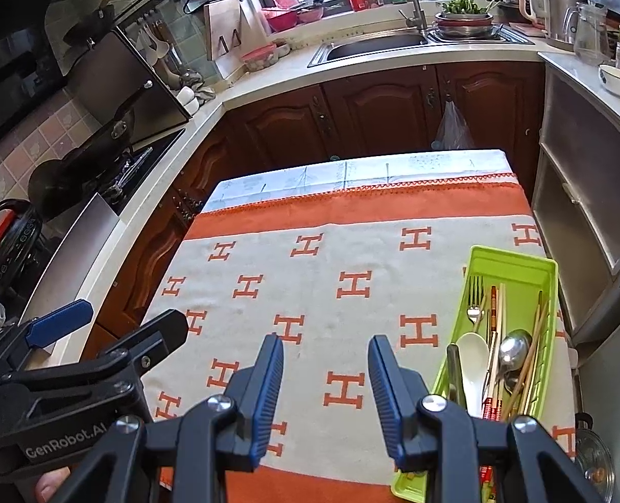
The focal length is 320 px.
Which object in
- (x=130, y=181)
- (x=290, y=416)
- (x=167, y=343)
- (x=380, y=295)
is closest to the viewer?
(x=167, y=343)

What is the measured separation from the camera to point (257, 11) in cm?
112.0

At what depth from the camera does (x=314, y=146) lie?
1.064 meters

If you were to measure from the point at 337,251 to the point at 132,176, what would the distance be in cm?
68.1

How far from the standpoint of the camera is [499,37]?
740 millimetres

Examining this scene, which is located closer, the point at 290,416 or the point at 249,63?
the point at 290,416

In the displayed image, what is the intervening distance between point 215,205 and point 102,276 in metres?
0.302

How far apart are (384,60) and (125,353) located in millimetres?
959

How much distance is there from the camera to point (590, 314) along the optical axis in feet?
1.902

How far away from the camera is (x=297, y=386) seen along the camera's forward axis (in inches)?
13.91

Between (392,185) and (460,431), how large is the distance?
513 mm

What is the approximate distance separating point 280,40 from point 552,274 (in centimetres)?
142.3

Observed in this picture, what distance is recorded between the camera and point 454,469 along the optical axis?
0.052m

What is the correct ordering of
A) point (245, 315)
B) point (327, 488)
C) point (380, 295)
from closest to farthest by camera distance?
point (327, 488) → point (380, 295) → point (245, 315)

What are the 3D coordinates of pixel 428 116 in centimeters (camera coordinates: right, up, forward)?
(38.0, 44.6, 90.2)

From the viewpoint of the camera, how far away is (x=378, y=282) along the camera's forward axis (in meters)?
0.416

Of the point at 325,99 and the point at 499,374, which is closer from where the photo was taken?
the point at 499,374

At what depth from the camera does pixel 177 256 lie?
2.003 feet

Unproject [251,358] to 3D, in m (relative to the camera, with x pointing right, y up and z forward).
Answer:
(-0.081, -0.145, 0.401)

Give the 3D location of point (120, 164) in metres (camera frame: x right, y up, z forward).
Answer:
(-0.606, 0.283, 0.838)

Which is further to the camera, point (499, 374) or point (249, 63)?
point (249, 63)

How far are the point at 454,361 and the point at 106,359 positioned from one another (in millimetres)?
287

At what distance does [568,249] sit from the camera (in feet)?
2.422
